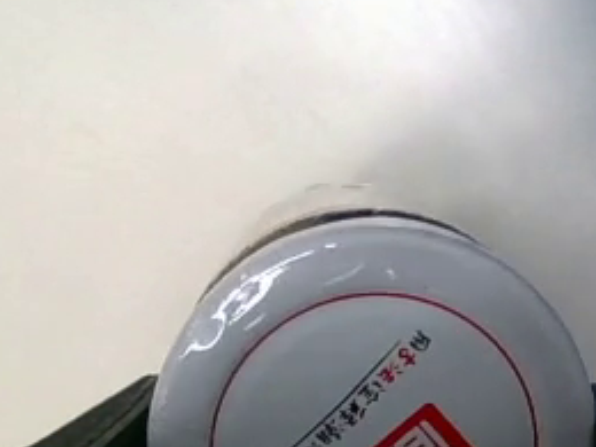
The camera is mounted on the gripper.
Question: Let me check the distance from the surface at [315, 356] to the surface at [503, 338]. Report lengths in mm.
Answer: 24mm

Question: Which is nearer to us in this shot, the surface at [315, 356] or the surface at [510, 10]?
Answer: the surface at [315, 356]

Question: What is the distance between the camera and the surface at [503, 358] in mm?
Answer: 113mm

